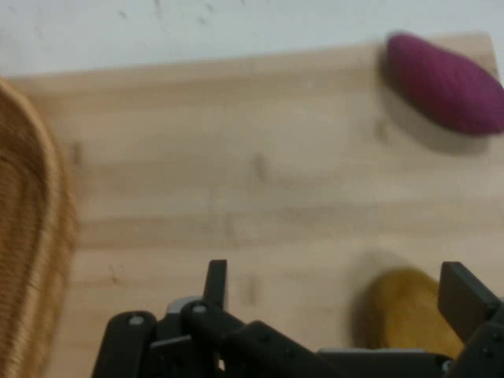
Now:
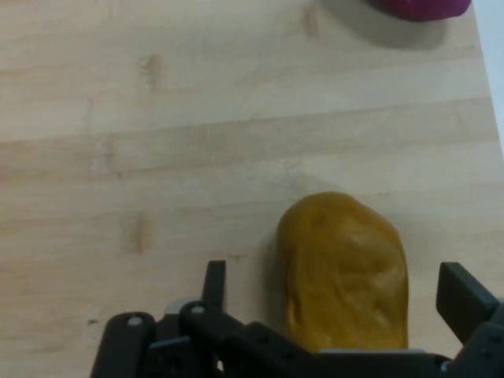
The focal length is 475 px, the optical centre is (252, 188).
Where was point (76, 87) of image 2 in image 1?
[202, 175]
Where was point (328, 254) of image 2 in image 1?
[410, 316]
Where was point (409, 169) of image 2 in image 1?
[462, 249]
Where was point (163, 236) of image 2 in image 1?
[271, 294]
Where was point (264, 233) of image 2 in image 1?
[350, 294]
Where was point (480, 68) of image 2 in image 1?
out of view
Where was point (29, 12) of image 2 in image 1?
[164, 116]
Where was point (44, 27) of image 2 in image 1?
[176, 128]
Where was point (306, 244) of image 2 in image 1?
[392, 308]
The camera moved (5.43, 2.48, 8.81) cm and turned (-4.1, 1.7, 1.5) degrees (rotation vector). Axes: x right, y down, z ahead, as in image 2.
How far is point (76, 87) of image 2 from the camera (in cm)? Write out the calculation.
Same point in image 1: (202, 175)
Lens distortion: small
With the camera's turn undone = (202, 175) rotated by (4.1, -1.7, -1.5) degrees = (187, 142)
Parallax in x = 187 - 76 = 111 px
Pixels from centre = 187 - 252 = -65 px
Depth = (focal length * move right - pixels from centre * move ahead) / parallax = (475 * 5.43 - (-65) * 8.81) / 111 = (2579.25 - (-572.65)) / 111 = 3151.9 / 111 = 28.4 cm
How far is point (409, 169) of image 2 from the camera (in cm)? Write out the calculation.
Same point in image 1: (462, 249)
Lens distortion: small
With the camera's turn undone = (462, 249) rotated by (4.1, -1.7, -1.5) degrees = (445, 209)
Parallax in y = 209 - 169 = 40 px
Pixels from centre = 209 - 188 = 21 px
Depth = (focal length * move down - pixels from centre * move ahead) / parallax = (475 * 2.48 - 21 * 8.81) / 40 = (1178 - 185.01) / 40 = 992.99 / 40 = 24.8 cm
